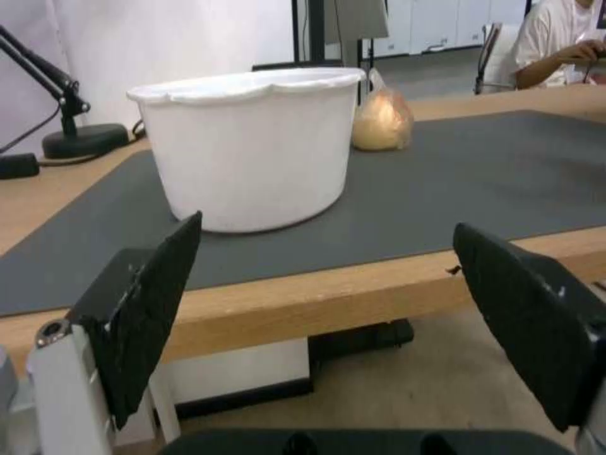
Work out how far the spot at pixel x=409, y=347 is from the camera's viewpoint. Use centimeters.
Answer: Approx. 125.6cm.
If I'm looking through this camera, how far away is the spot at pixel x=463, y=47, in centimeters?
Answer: Approx. 291.8cm.
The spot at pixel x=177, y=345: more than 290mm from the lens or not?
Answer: No.
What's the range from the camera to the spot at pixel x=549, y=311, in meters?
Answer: Approx. 0.076m.
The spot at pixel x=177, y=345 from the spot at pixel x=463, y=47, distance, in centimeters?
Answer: Approx. 343.9cm.
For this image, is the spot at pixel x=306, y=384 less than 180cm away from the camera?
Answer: Yes.
